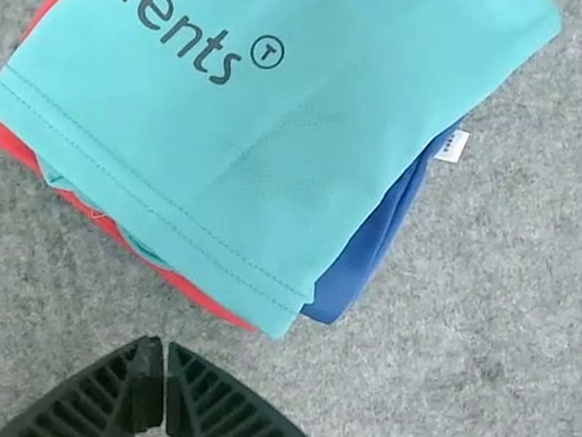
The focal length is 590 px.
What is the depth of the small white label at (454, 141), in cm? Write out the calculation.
Real span: about 1.3 cm
Edge pixels: (446, 160), (460, 131)
Span in the image = sqrt((460 - 446)^2 + (160 - 131)^2) = 32 px
Depth = focal length * real span / span in the image = 590 * 1.3 / 32 = 24.0 cm
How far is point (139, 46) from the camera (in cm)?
21.0
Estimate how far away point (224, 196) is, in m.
0.20
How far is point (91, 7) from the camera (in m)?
0.21
